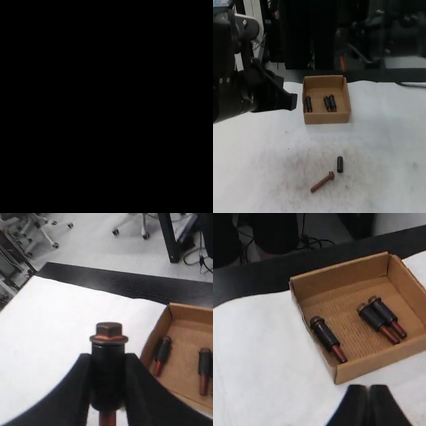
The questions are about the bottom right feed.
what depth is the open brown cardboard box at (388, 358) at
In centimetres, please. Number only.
38.2
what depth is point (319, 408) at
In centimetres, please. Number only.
36.9
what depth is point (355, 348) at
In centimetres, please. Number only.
41.6
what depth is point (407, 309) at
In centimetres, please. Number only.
45.7
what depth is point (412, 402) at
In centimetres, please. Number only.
37.0
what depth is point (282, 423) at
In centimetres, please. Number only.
35.9
